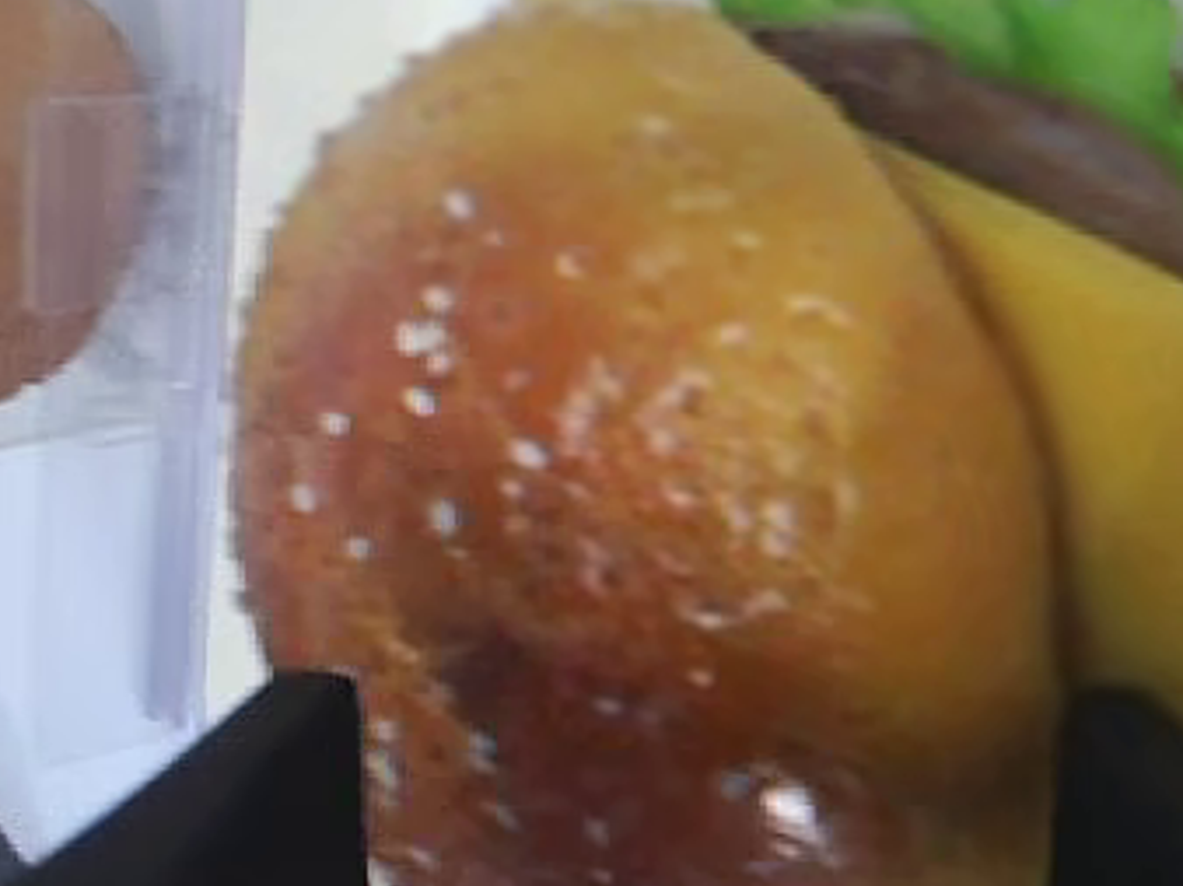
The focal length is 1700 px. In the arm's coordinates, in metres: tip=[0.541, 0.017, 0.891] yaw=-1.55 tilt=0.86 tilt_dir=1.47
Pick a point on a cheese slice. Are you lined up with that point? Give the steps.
Cheese slice: at (1142, 450)
Where the gripper would land if lowered vertically: (724, 767)
Offset right in the picture: about 0.016 m
Offset up in the picture: about 0.023 m
Picture right, in the arm's axes = (cos(yaw), sin(yaw)) = (cos(-1.55), sin(-1.55)) = (0.021, -1.000)
Picture up, in the arm's axes = (-sin(yaw), cos(yaw)) = (1.000, 0.021)
Move = offset right * picture right + offset up * picture up = 0.016 * (0.021, -1.000) + 0.023 * (1.000, 0.021) = (0.023, -0.016) m
New position = tip + move = (0.541, 0.017) + (0.023, -0.016) = (0.564, 0.001) m
Distance to move = sqrt(0.023^2 + (-0.016)^2) = 0.028 m
Lined up (within 0.02 m)? 0.028 >= 0.02, so no
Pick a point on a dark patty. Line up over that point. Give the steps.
Dark patty: at (985, 138)
Where the gripper would land if lowered vertically: (724, 767)
Offset right in the picture: about -0.003 m
Offset up in the picture: about 0.042 m
Picture right, in the arm's axes = (cos(yaw), sin(yaw)) = (cos(-1.55), sin(-1.55)) = (0.021, -1.000)
Picture up, in the arm's axes = (-sin(yaw), cos(yaw)) = (1.000, 0.021)
Move = offset right * picture right + offset up * picture up = -0.003 * (0.021, -1.000) + 0.042 * (1.000, 0.021) = (0.042, 0.004) m
New position = tip + move = (0.541, 0.017) + (0.042, 0.004) = (0.583, 0.021) m
Distance to move = sqrt(0.042^2 + 0.004^2) = 0.042 m
Lined up before moving (within 0.02 m)? 0.042 >= 0.02, so no
